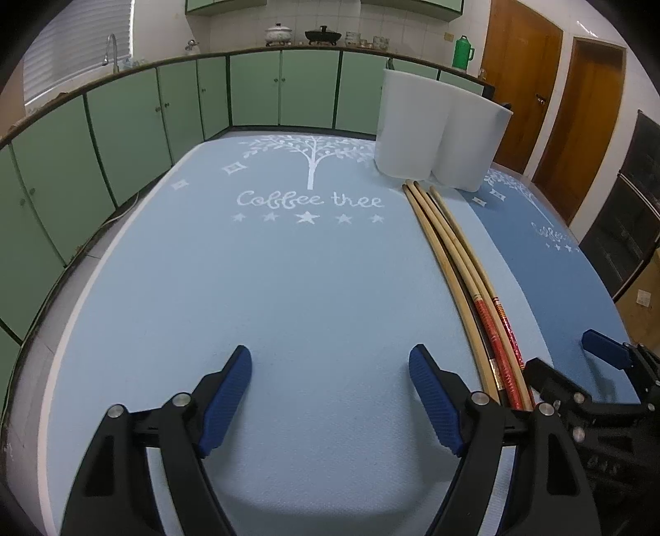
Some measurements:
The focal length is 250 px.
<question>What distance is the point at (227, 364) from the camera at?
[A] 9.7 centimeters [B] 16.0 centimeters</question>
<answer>[A] 9.7 centimeters</answer>
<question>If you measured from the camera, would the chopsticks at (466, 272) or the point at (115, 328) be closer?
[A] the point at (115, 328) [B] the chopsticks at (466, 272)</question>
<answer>[A] the point at (115, 328)</answer>
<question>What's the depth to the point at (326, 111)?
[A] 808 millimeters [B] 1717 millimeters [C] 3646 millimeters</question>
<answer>[B] 1717 millimeters</answer>
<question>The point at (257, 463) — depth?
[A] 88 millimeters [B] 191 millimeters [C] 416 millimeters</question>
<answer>[A] 88 millimeters</answer>
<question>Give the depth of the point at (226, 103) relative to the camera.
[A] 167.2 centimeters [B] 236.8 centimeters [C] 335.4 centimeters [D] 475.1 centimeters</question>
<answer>[A] 167.2 centimeters</answer>
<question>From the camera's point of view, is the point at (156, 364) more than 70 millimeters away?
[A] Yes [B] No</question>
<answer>[A] Yes</answer>
